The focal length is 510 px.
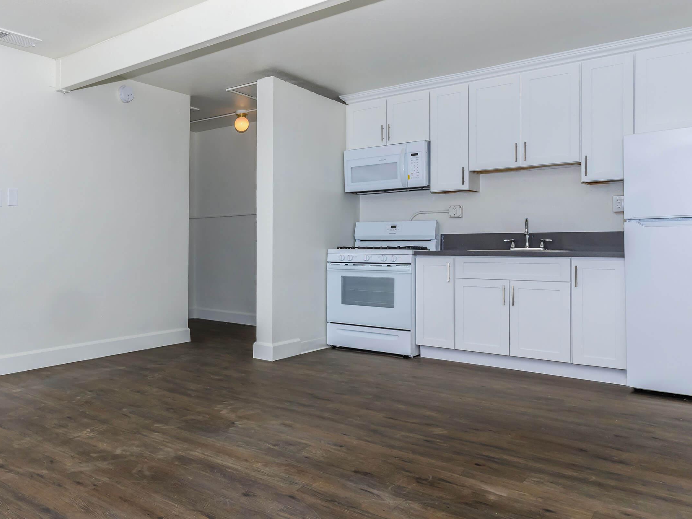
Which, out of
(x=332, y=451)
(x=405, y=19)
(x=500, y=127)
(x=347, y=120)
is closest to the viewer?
(x=332, y=451)

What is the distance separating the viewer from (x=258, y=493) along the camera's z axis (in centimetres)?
182

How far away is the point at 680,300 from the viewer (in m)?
2.98

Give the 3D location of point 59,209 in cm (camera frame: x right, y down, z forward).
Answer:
(-220, -38, 394)

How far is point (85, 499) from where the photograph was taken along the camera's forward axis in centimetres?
179

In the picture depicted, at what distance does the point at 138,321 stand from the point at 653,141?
13.5ft

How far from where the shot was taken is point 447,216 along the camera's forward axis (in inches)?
180

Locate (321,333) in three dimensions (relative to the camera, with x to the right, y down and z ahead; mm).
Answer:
(-220, 662, 4568)

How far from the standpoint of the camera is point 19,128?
3710 mm

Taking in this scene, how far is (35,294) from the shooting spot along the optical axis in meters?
3.79

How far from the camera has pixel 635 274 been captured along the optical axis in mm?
3128

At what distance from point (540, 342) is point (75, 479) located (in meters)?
2.92

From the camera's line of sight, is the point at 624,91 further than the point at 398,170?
No

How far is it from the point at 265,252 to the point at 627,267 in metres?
2.58

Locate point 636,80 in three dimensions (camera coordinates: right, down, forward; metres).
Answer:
(1.97, -1.21, 3.45)

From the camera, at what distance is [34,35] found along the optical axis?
3466 millimetres

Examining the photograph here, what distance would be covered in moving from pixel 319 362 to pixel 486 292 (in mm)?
1384

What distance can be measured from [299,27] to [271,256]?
5.51 feet

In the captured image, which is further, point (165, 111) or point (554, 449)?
point (165, 111)

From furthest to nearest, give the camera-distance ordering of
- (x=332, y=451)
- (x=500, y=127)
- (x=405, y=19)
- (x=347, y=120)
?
(x=347, y=120)
(x=500, y=127)
(x=405, y=19)
(x=332, y=451)

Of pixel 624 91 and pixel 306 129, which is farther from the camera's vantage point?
pixel 306 129

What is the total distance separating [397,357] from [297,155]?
6.18 ft

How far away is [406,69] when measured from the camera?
4.11 metres
